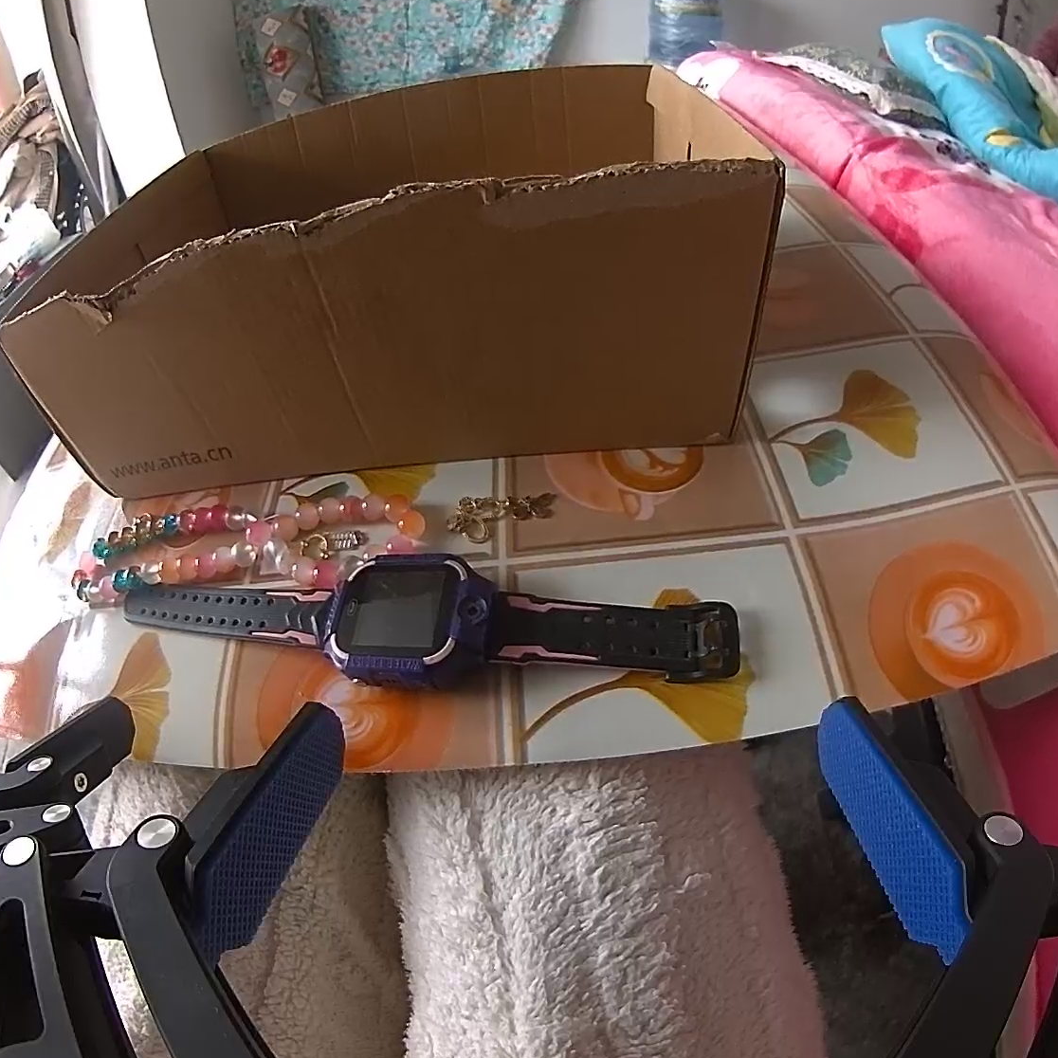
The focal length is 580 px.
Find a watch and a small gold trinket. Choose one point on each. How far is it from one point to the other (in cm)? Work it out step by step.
Watch: at (415, 623), depth ~ 15.3 cm
Small gold trinket: at (496, 511), depth ~ 18.8 cm
Difference in the image plane ~ 3.7 cm
Depth difference = 18.8 - 15.3 = 3.5 cm
Straight-line distance = sqrt(difference in the image plane**2 + depth difference**2) = sqrt(3.7**2 + 3.5**2) = 5.1 cm
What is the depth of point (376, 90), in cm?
145.7
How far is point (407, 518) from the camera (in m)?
0.18
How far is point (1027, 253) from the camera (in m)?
0.26
